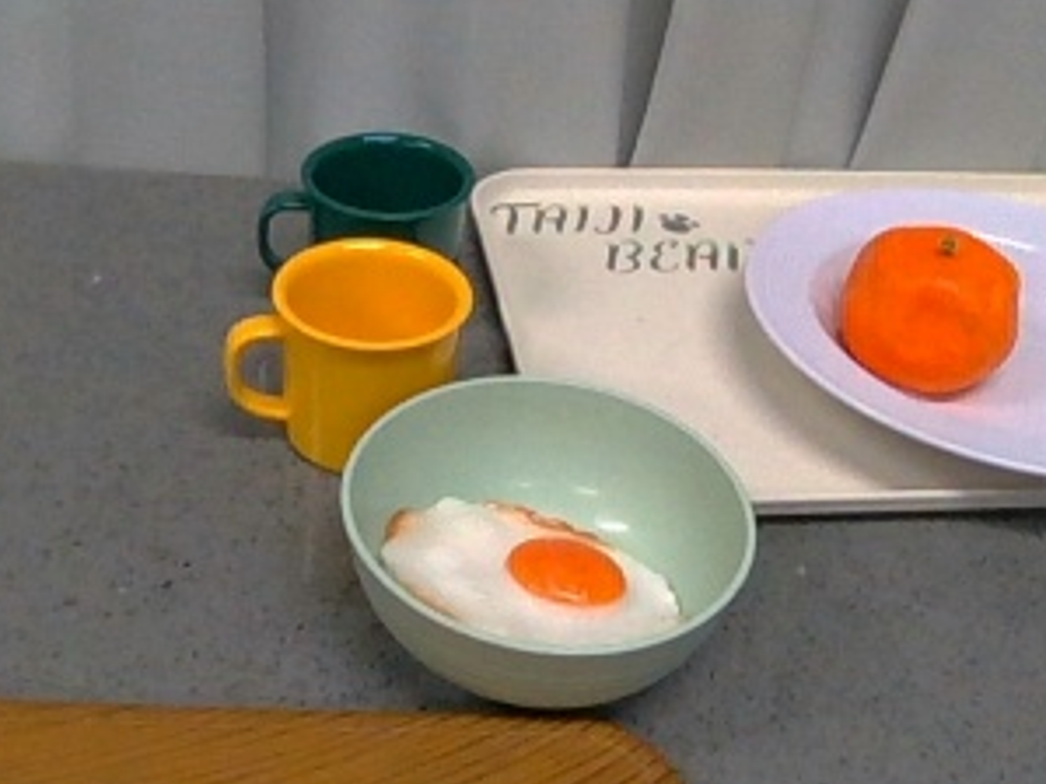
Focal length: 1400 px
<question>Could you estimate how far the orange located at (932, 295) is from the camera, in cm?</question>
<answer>58.4cm.</answer>
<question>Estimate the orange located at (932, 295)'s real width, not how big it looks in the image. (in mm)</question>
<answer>71mm.</answer>
